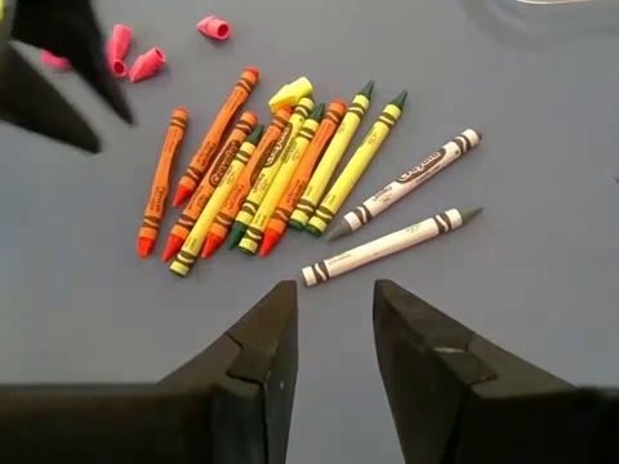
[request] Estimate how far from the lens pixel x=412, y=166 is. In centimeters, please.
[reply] 21.2 cm
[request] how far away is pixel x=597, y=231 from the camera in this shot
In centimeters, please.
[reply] 18.9 cm
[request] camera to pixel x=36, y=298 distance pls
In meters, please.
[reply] 0.217 m
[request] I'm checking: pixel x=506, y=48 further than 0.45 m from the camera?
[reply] No
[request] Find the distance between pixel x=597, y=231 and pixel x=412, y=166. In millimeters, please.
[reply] 87 mm
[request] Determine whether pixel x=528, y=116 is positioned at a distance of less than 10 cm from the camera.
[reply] No
